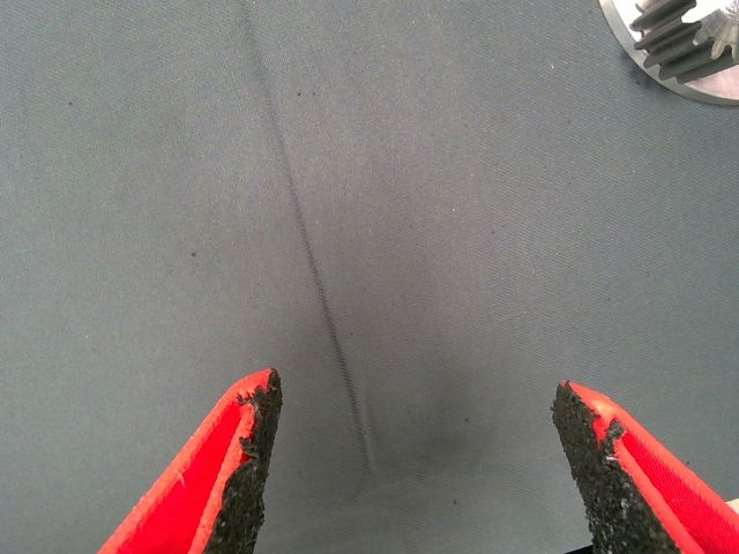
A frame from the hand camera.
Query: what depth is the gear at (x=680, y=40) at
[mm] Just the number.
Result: 164
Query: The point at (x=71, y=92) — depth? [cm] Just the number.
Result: 15.8
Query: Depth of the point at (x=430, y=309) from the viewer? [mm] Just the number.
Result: 183
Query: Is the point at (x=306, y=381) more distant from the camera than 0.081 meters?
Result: Yes
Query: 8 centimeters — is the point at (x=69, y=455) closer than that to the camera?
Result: No
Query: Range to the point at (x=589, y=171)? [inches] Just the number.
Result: 7.2
